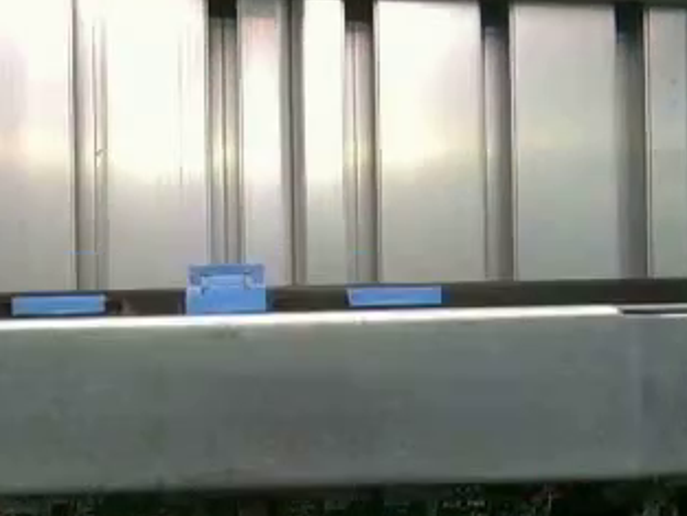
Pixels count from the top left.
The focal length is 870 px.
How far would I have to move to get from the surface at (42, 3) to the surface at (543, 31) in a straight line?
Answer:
147 millimeters.
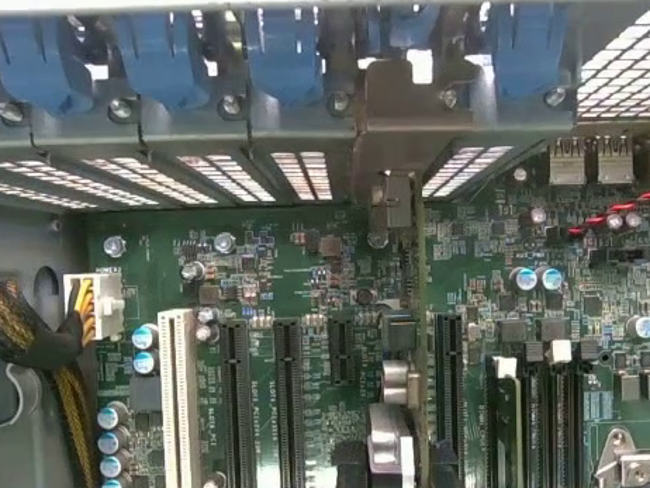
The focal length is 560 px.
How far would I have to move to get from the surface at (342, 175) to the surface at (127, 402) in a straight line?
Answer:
129 millimeters.
